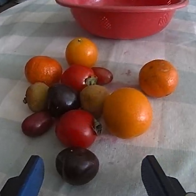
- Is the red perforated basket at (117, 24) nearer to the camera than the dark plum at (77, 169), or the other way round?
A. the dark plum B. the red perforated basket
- A.
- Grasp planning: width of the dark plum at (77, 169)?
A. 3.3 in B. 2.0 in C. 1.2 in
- C.
